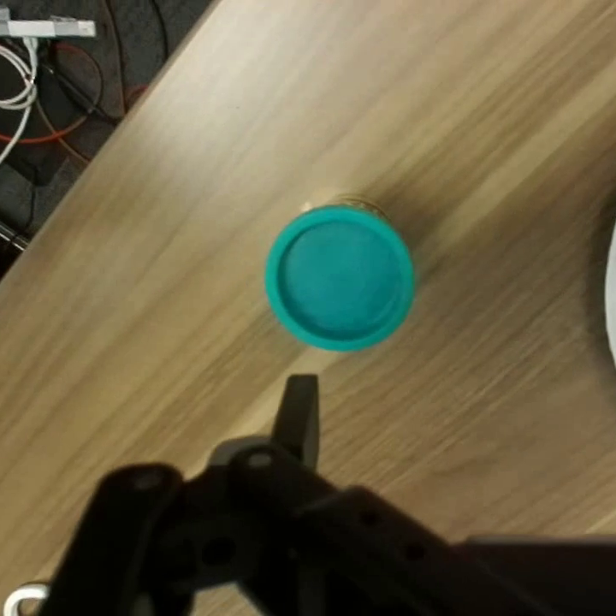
The true width of the teal lid is 0.05m.
